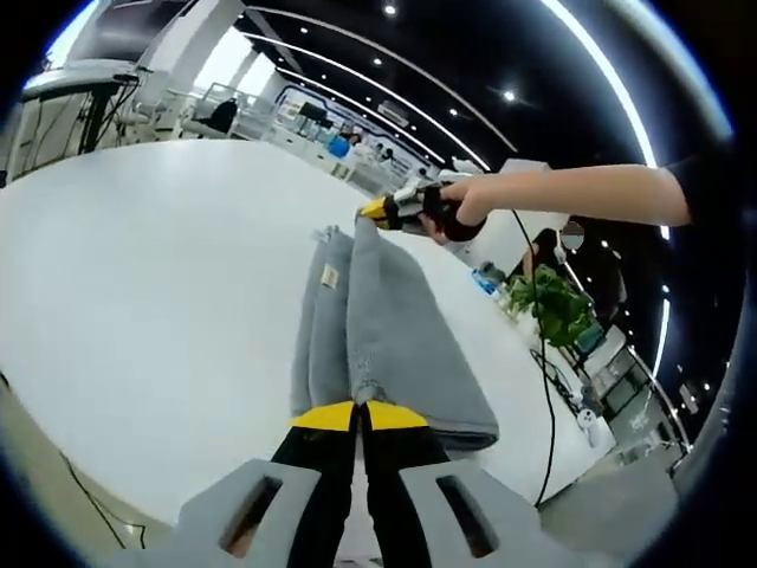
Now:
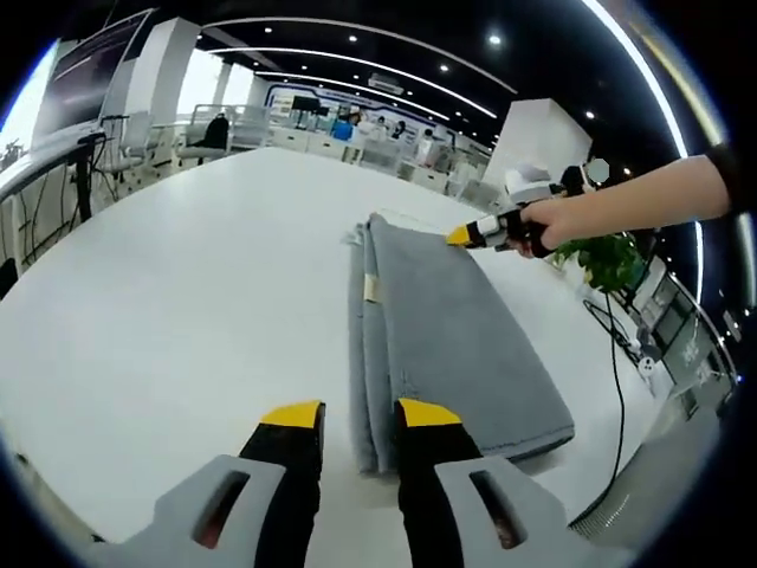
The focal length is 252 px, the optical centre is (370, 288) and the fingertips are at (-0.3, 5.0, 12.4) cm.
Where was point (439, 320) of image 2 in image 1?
[389, 316]
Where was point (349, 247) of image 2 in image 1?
[316, 243]
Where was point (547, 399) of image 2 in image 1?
[473, 400]
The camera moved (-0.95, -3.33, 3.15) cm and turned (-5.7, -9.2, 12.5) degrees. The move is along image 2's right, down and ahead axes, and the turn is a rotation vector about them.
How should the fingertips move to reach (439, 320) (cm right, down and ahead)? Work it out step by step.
Match in image 1: (389, 316)
Lens distortion: small
Corrected for the turn = (389, 316) rotated by (5.7, 9.2, -12.5) degrees = (433, 282)
Parallax in y = 282 − 320 = -38 px
Pixels from centre = 282 − 288 = -6 px
Depth = (focal length × move down − pixels from centre × move ahead) / parallax = (252 × (-3.33) − (-6) × 3.15) / (-38) = (-839.16 − (-18.9)) / (-38) = -820.26 / (-38) = 21.6 cm
Right of the camera ≈ 6.1 cm
Down from the camera ≈ 2.8 cm
Offset = (right, down, depth) − fingertips = (6.1, 2.8, 21.6) − (-0.3, 5.0, 12.4) = (6.4, -2.2, 9.2) cm
If I closed now, would that point be between the fingertips? no
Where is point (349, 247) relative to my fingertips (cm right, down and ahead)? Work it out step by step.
Match in image 1: (316, 243)
Lens distortion: too large to triangulate
Depth by eye ≈ 31.6 cm
Right of the camera = (x − centre x) × depth / focal length = (349 − 370) × 31.6 / 252 = -2.6 cm
Down from the camera = (y − centre y) × depth / focal length = (247 − 288) × 31.6 / 252 = -5.1 cm
Offset = (right, down, depth) − fingertips = (-2.6, -5.1, 31.6) − (-0.3, 5.0, 12.4) = (-2.3, -10.1, 19.2) cm
If I closed now, would that point be between the fingertips? no
